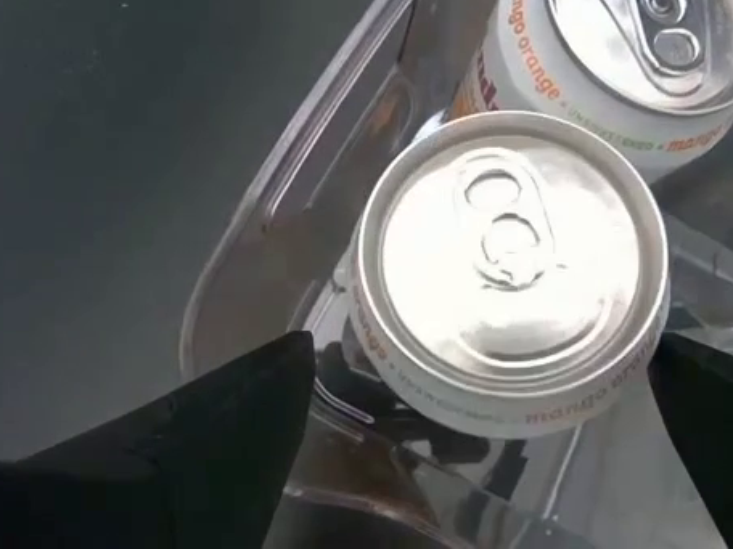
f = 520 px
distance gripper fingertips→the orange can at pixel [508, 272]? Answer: 2.2 cm in a straight line.
